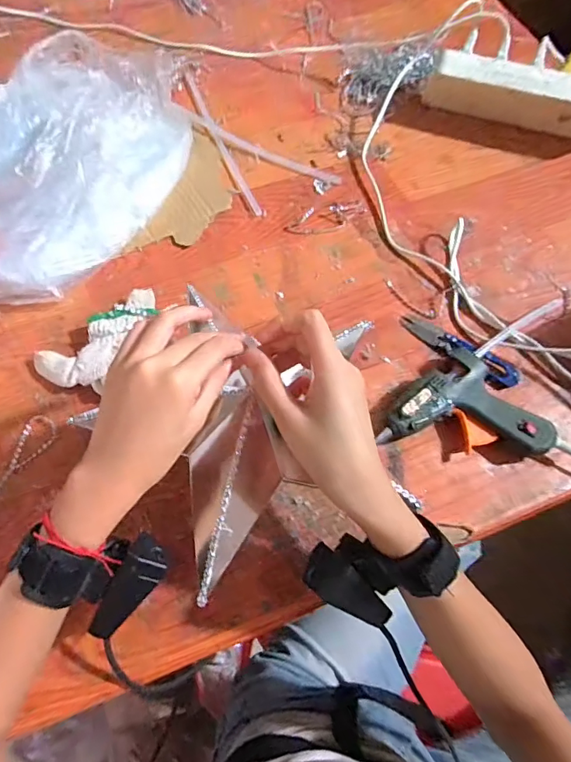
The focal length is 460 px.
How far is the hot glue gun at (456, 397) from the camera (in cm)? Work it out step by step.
Edges: (387, 419), (558, 434)
Real size ≈ 16.0 cm
Size in pixels = √((558 - 387)² + (434 - 419)²) = 172 px
Distance = focal length × real size / size in pixels = 460 × 16.0 / 172 = 42.8 cm
